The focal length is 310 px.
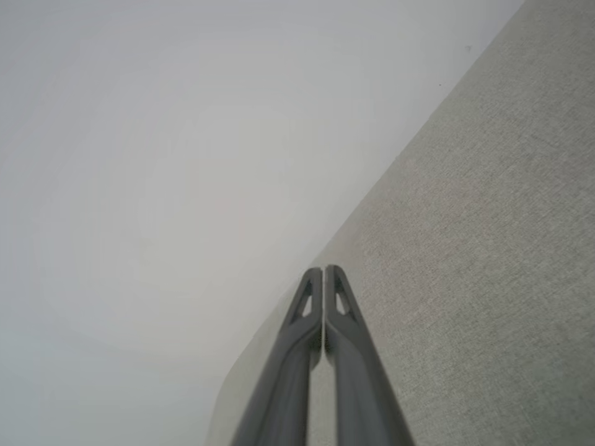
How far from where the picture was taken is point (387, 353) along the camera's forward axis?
0.771 feet

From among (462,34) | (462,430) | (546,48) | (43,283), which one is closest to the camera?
(462,430)

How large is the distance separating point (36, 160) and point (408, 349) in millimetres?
673

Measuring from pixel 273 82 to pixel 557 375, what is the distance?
48.5 cm

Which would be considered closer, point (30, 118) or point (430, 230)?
point (430, 230)

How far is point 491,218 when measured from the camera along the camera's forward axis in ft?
0.66

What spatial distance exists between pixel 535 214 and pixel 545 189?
17mm

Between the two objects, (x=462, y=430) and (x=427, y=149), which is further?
(x=427, y=149)

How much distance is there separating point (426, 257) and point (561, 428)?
0.13 m

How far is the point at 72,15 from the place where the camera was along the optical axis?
0.44 m

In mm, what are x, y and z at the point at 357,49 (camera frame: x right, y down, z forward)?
(94, -272, 470)

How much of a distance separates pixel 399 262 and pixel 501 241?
0.09m

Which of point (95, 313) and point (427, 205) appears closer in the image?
point (427, 205)

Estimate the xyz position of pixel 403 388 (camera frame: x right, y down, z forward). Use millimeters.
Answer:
(74, 115, 208)

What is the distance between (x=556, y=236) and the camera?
15.8 cm

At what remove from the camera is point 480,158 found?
9.42 inches

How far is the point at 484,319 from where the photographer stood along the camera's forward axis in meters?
0.18

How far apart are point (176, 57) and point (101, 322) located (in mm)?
633

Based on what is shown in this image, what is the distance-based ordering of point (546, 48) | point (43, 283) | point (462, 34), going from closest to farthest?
point (546, 48) < point (462, 34) < point (43, 283)

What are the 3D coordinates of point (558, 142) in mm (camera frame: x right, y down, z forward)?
(166, -51, 180)

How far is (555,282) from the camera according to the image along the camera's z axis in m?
0.15

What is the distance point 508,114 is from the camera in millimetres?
232

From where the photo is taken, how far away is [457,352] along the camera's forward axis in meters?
0.18
